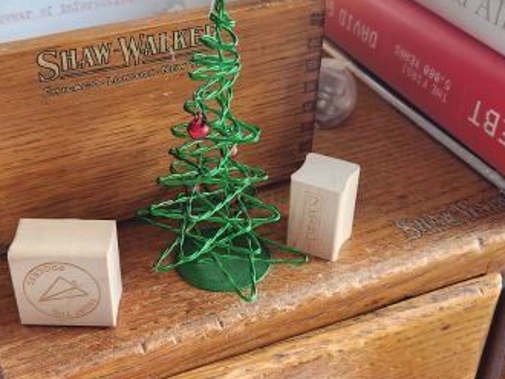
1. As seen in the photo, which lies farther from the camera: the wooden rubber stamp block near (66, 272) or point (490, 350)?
point (490, 350)
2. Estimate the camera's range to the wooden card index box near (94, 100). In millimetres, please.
I'd say 372 mm.
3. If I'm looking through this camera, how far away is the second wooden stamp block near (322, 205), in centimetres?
Looks like 37.6 cm.
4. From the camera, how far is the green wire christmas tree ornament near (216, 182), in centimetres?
Maybe 38.1 cm.
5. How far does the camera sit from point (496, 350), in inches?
Close to 16.5 in.
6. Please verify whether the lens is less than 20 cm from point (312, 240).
no
